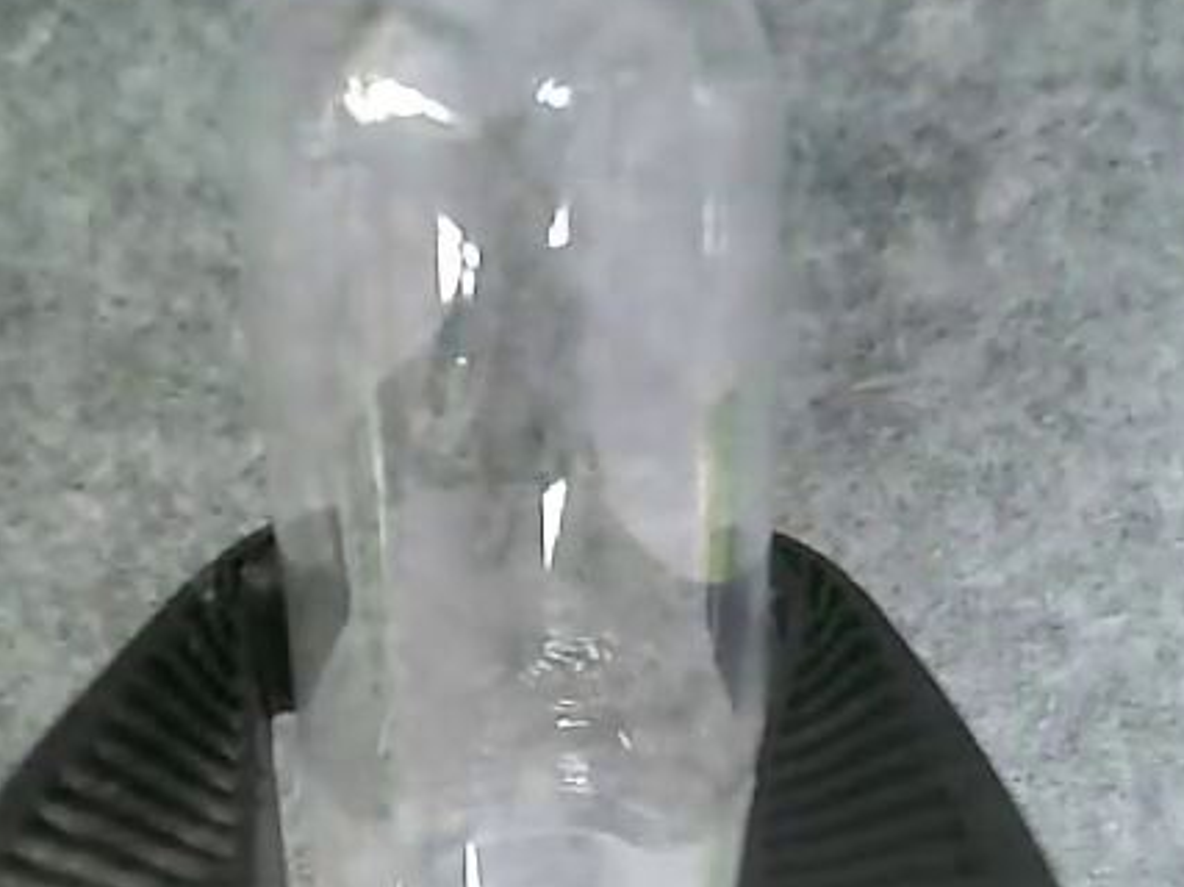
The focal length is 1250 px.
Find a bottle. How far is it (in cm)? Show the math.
Pixel: (508, 137)
Edge pixels: (250, 360), (772, 360)
Size in the image = 772 - 250 = 522 px
Real size: about 5.4 cm
Depth = focal length * real size / size in the image = 1250 * 5.4 / 522 = 12.9 cm
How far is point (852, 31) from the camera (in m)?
0.13
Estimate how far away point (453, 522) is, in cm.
12.8
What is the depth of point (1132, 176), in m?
0.14
